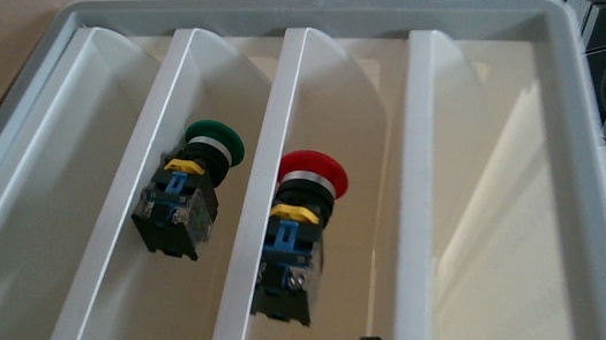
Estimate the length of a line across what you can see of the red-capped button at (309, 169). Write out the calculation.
Actual size ≈ 3.4 cm
Edge pixels: (280, 161), (348, 181)
Apparent size = √((348 - 280)² + (181 - 161)²) = 71 px
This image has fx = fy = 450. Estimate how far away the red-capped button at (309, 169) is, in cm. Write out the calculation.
Distance = focal length · actual size / apparent size = 450 · 3.4 / 71 = 21.5 cm
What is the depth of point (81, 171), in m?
0.252
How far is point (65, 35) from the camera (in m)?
0.261
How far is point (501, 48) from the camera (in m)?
0.229
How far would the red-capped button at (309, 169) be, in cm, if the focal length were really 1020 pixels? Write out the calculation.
Distance = focal length · actual size / apparent size = 1020 · 3.4 / 71 = 48.8 cm
